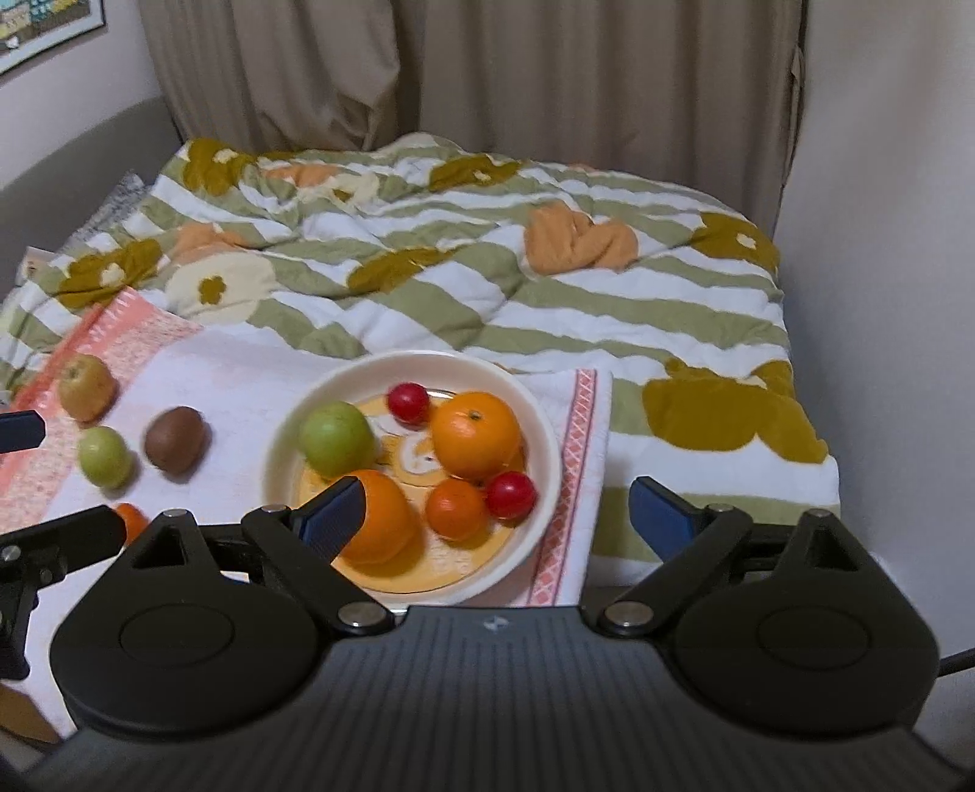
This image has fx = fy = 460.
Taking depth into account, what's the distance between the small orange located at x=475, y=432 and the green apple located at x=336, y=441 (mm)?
About 89 mm
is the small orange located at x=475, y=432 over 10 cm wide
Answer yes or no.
No
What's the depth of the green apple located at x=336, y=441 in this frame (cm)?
About 27.5 cm
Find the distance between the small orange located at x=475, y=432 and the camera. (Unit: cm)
About 27.4 cm
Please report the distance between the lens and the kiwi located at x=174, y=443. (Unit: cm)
About 28.9 cm
